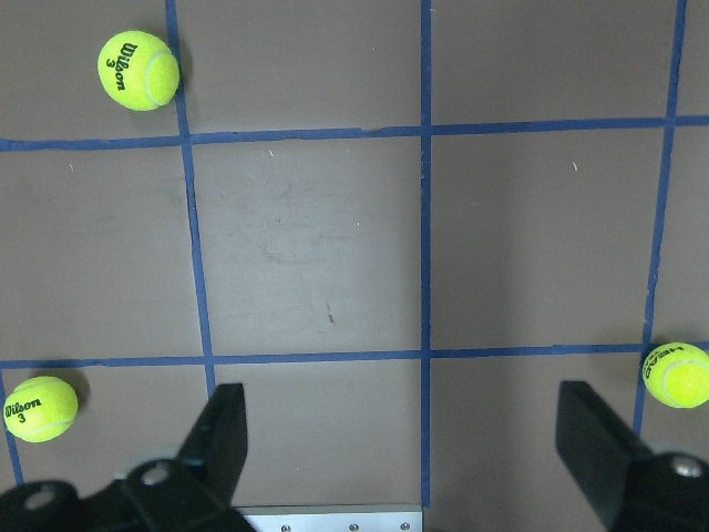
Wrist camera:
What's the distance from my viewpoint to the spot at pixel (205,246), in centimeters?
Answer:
53.7 centimeters.
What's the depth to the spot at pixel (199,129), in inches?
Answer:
20.0 inches.
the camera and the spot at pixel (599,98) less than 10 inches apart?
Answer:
No.
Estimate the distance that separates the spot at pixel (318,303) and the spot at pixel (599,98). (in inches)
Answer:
13.7 inches.
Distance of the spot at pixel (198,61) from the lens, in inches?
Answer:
19.4 inches.
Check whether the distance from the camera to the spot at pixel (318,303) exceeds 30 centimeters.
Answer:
Yes.
